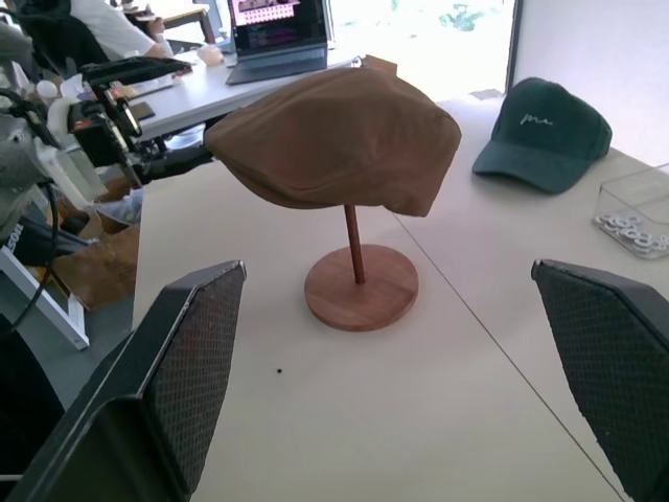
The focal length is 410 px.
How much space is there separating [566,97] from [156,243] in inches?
27.47

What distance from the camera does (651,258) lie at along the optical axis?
1.586 feet

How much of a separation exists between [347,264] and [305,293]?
0.068 m

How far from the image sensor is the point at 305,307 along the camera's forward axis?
1.640ft

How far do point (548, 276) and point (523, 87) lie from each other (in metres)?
0.702

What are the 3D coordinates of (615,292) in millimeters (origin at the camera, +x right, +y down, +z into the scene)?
(52, 8, 75)

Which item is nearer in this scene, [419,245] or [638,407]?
[638,407]

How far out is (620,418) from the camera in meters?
0.073

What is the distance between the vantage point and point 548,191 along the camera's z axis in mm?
609

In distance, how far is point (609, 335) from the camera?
0.075 meters

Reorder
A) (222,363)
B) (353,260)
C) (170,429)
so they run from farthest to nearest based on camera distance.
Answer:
(353,260) > (222,363) > (170,429)

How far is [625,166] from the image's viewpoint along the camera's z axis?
643 millimetres

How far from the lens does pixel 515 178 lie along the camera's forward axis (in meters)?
0.653

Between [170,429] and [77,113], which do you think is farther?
[77,113]

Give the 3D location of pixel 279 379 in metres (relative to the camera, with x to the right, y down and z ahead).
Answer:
(-0.051, 0.133, 0.426)

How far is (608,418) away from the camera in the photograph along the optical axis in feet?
0.250

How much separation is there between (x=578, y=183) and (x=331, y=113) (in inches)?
18.18

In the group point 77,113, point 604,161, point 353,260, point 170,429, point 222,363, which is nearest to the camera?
point 170,429

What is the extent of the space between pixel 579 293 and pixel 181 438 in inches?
3.19

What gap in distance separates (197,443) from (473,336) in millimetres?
407

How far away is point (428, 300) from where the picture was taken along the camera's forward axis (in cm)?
48.2

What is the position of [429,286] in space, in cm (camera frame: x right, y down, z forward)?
(12.1, 4.3, 50.0)
